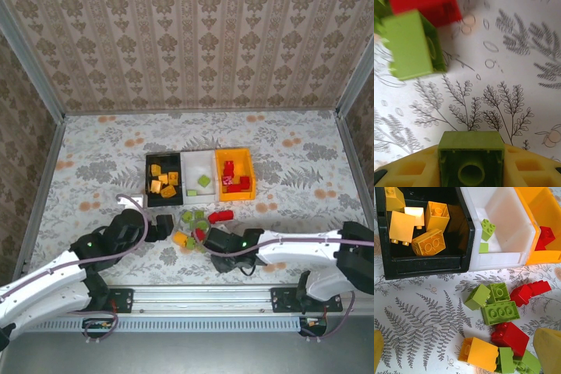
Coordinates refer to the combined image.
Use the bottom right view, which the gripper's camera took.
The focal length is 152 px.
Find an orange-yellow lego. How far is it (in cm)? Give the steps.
Pixel: (479, 354)
Edge pixels: (461, 347), (495, 359)
Size in pixels = sqrt((495 - 461)^2 + (359 - 347)^2) = 36 px
Actual size ≈ 4.8 cm
Distance from the camera = focal length * actual size / size in pixels = 152 * 4.8 / 36 = 20.3 cm
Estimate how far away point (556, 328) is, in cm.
29.2
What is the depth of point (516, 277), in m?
0.309
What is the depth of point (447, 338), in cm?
21.5
